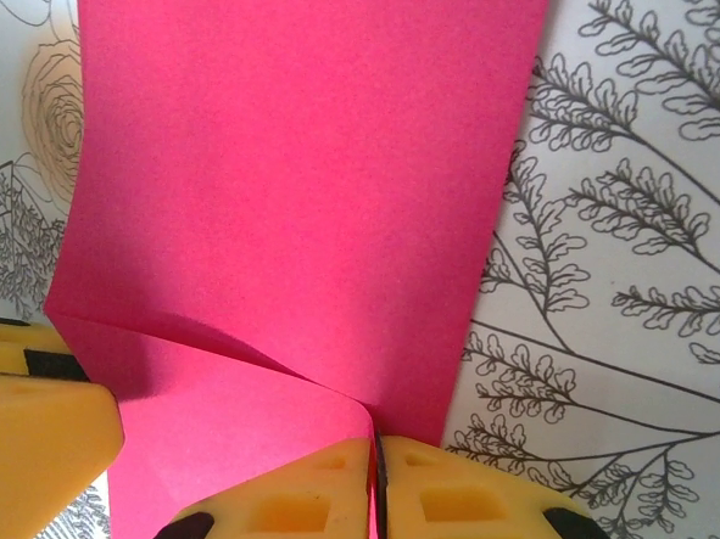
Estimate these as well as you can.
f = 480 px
What depth would a depth sensor at the camera report for the surface at (62, 147)?
=> 11.6 cm
I'm trying to tell which is farther from the camera, the surface at (77, 469) or the surface at (659, 187).
=> The surface at (77, 469)
What is the distance between the camera and the surface at (42, 178)?
=> 12.3 cm
Straight-line distance, the surface at (62, 147) to the surface at (42, 178)?
=> 1.3 cm
For this image, determine the depth of the surface at (654, 230).
=> 6.3 cm
